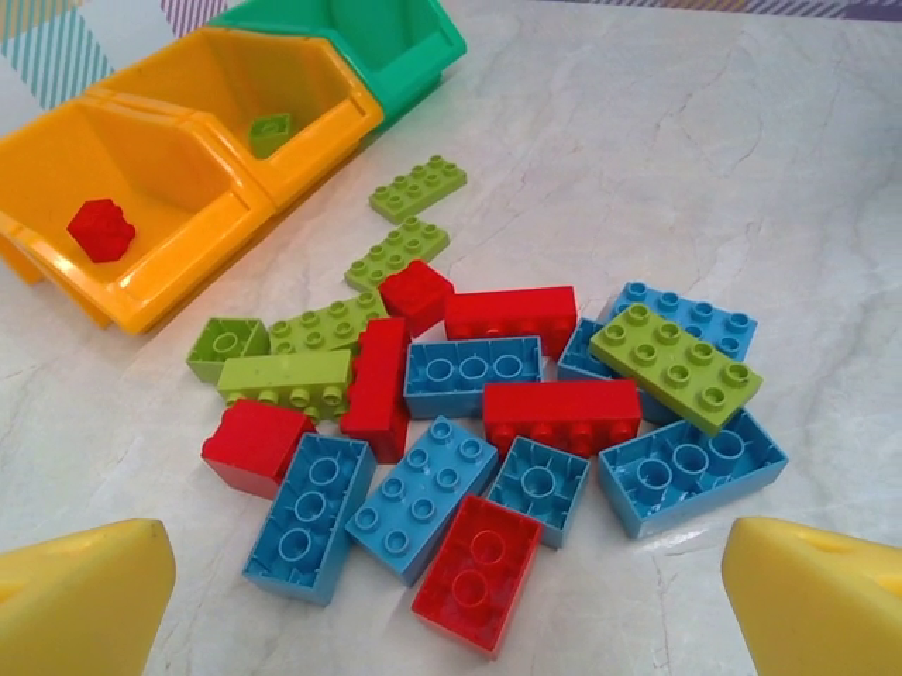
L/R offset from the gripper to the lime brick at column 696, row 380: 0.102 meters to the right.
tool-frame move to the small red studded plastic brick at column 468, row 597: 0.008 meters to the right; 0.095 meters down; 0.067 meters forward.
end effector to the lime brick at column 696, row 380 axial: 0.125 meters.
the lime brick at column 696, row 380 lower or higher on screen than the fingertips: Higher.
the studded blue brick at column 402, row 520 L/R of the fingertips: Left.
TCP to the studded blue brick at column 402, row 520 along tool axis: 0.097 meters.
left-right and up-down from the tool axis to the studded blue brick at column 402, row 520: 0.017 meters to the left; 0.088 meters down.
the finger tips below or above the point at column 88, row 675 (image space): Above.
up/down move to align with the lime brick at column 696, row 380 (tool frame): 0.040 meters down.
